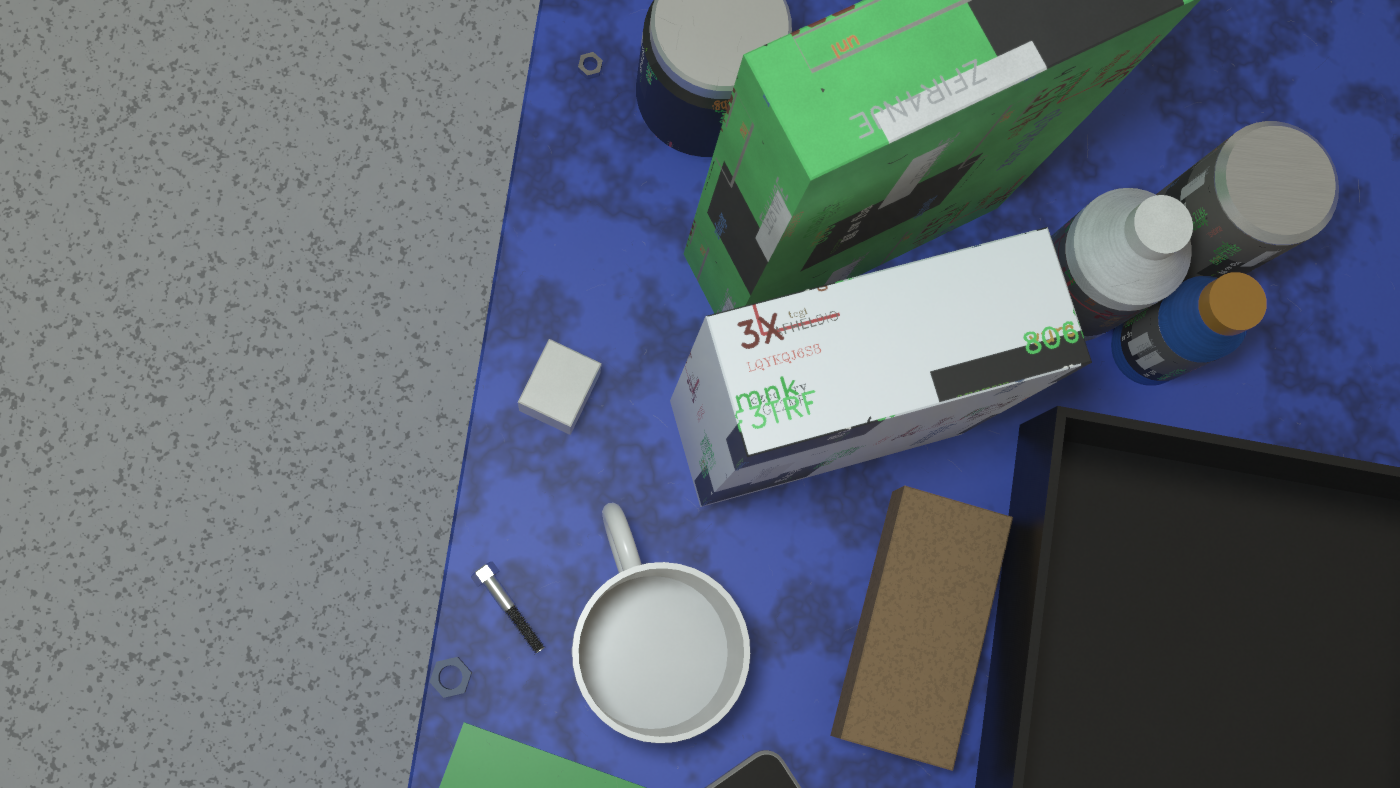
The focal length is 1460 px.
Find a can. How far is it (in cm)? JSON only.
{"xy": [1255, 197], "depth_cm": 74.0}
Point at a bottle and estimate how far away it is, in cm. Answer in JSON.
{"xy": [1123, 256], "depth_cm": 74.0}
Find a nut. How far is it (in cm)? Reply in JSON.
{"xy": [591, 58], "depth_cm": 84.4}
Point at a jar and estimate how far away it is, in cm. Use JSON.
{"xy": [699, 64], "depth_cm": 74.8}
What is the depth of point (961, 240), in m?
0.851
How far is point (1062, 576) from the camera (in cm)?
81.8
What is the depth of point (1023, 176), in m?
0.789
